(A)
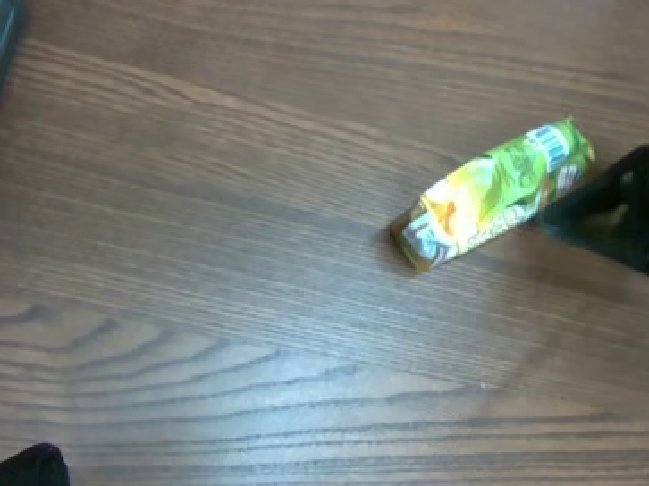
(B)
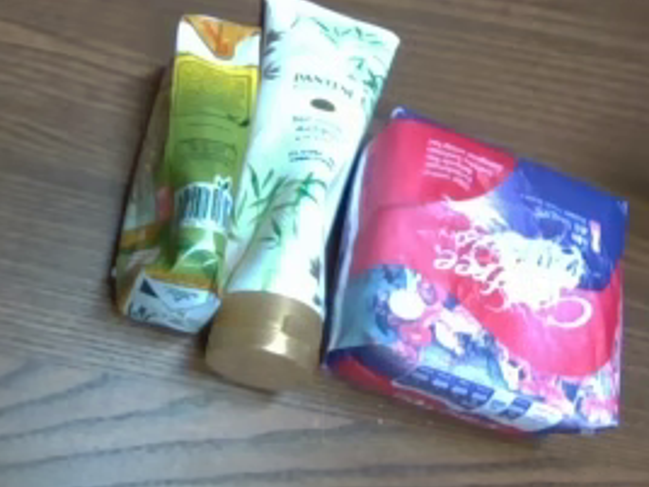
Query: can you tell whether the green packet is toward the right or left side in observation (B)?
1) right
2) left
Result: 2
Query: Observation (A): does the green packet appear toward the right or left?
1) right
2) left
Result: 1
